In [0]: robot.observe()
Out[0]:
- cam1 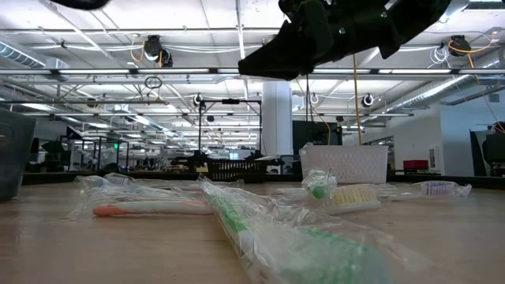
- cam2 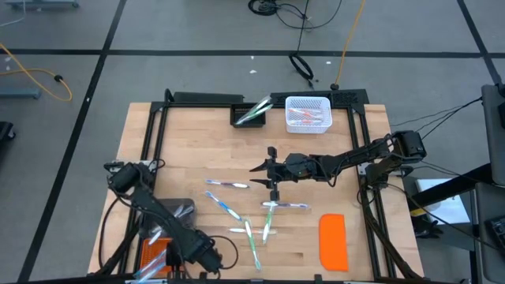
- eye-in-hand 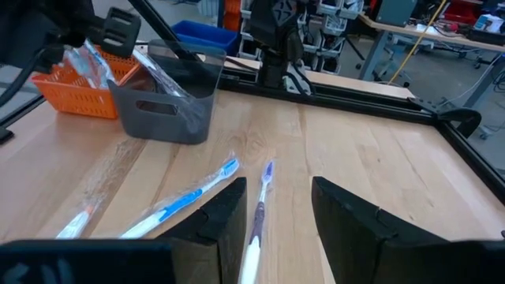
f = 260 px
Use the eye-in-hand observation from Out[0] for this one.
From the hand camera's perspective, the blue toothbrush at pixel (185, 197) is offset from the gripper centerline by 11 centimeters down.
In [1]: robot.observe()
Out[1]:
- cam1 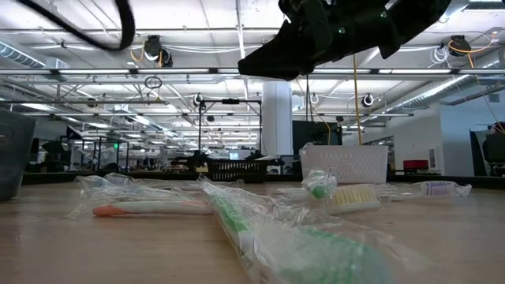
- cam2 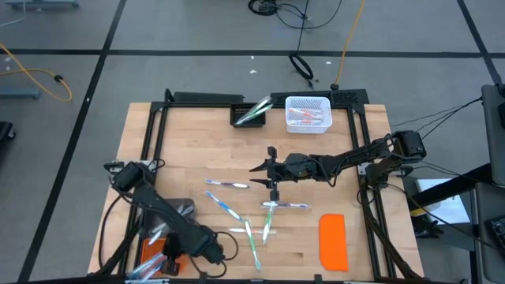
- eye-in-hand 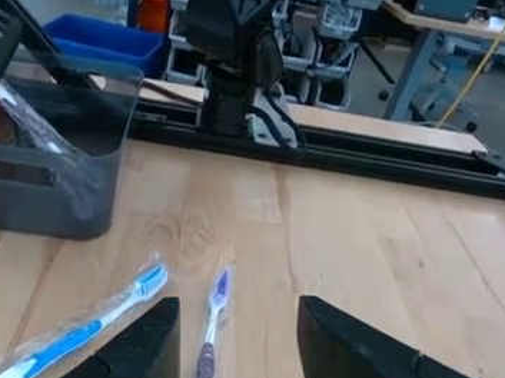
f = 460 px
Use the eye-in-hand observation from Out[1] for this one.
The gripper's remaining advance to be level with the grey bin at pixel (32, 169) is 23 centimeters.
